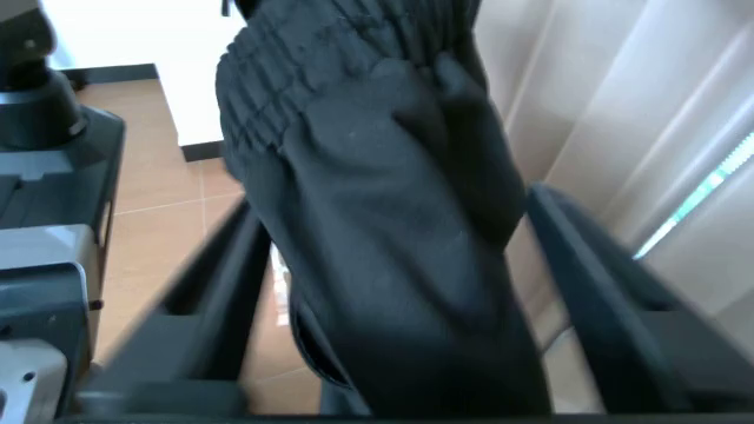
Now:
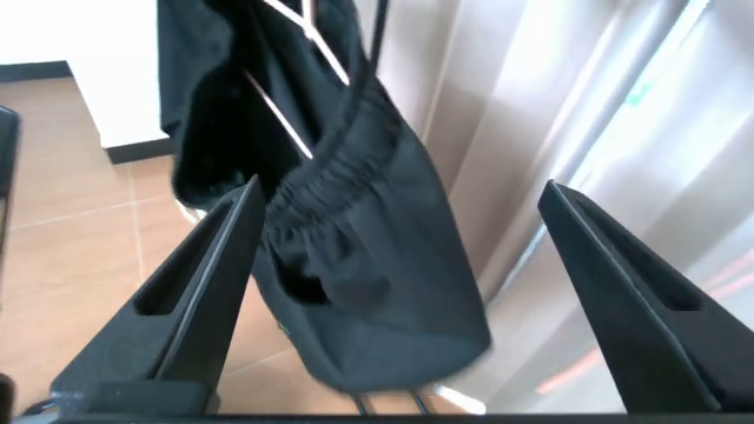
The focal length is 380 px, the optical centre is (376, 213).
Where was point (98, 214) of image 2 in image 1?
[171, 209]
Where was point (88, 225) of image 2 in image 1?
[162, 219]
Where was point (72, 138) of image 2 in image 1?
[153, 136]
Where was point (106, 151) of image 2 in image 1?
[182, 149]
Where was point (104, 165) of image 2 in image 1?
[179, 162]
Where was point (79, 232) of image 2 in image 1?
[154, 225]
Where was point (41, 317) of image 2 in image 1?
[118, 302]
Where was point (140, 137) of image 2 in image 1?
[212, 137]
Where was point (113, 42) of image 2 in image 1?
[196, 49]
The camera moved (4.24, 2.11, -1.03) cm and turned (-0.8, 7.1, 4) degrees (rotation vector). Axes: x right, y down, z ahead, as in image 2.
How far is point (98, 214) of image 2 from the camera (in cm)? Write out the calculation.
In image 1: (171, 209)
Lens distortion: small
Without the rotation = (171, 209) rotated by (0.8, -7.1, -4) degrees = (106, 220)
Disparity in x = 106 - 98 = 8 px, too small to triangulate
Depth ≈ 130.8 cm
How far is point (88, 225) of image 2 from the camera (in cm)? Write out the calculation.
In image 1: (162, 219)
Lens distortion: small
Without the rotation = (162, 219) rotated by (0.8, -7.1, -4) degrees = (96, 232)
Disparity in x = 96 - 88 = 8 px, too small to triangulate
Depth ≈ 127.1 cm
